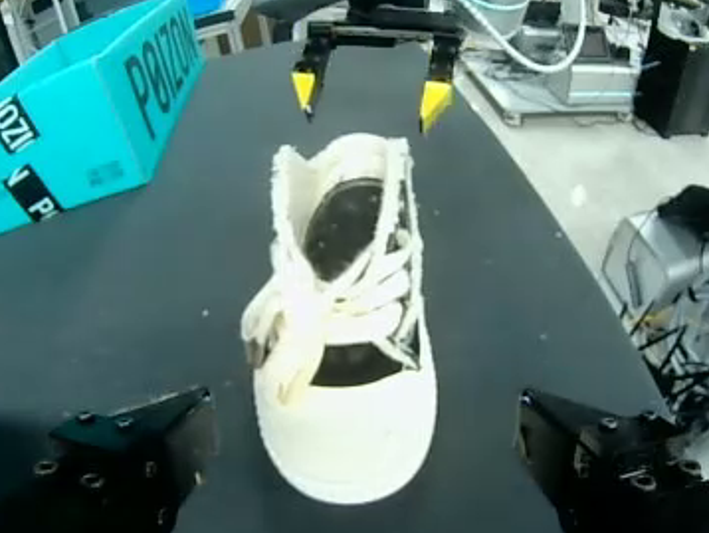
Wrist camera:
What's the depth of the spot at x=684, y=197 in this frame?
~74.0 cm
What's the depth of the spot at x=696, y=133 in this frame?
~165.5 cm
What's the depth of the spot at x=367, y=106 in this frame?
~47.2 cm
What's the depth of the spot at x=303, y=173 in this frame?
~23.5 cm
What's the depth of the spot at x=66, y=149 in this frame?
~35.8 cm
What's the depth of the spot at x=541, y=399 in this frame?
~9.8 cm
